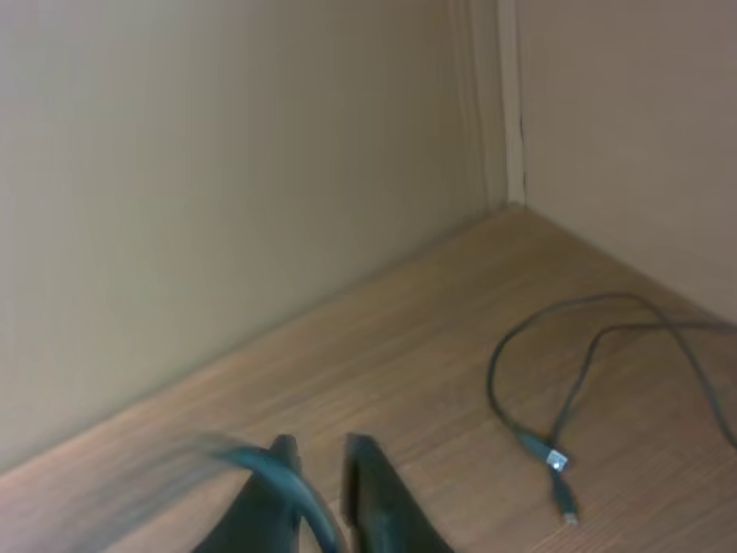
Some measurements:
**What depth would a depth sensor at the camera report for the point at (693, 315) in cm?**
approximately 50.9 cm

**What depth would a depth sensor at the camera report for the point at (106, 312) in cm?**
approximately 52.6 cm

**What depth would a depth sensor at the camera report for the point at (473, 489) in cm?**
approximately 42.8 cm

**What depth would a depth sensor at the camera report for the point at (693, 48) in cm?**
approximately 39.3 cm

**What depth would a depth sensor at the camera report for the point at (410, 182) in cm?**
approximately 62.1 cm

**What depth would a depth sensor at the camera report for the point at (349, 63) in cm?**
approximately 51.0 cm

